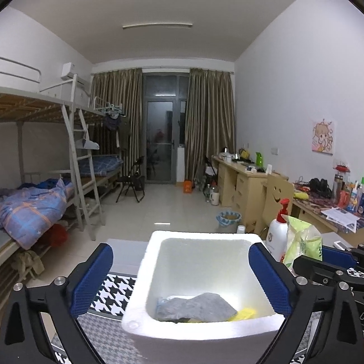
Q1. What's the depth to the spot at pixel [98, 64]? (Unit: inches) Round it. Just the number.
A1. 125

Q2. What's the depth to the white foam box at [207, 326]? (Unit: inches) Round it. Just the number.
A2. 4

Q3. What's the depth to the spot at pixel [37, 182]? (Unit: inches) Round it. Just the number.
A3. 69

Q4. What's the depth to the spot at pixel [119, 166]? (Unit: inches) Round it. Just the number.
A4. 133

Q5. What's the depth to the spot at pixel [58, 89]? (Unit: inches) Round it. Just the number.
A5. 83

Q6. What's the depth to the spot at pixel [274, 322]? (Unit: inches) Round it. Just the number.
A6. 4

